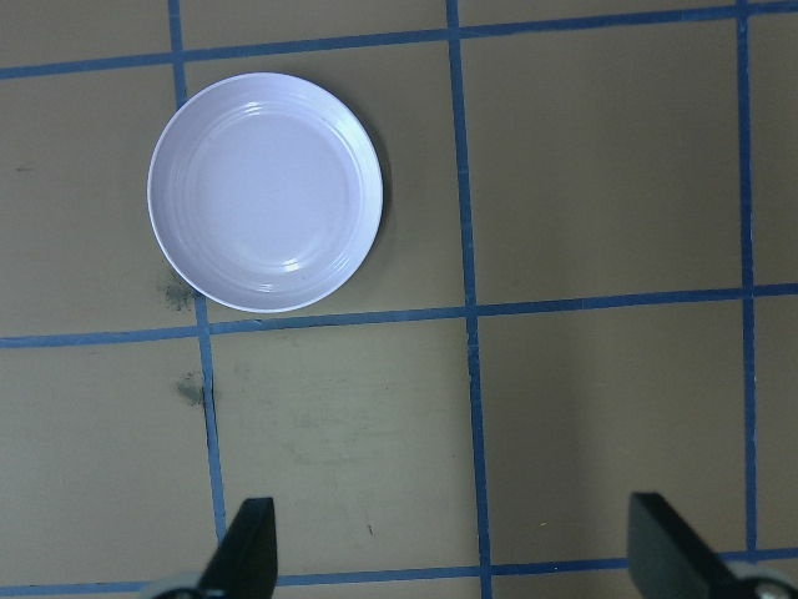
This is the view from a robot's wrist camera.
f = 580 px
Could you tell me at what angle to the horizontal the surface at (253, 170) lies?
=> 2 deg
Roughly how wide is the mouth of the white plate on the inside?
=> 18.8 centimeters
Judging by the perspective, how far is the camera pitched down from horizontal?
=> 85 deg
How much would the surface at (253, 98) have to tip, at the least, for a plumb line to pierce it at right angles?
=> 36 deg
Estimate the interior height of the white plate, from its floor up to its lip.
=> 2.2 centimeters
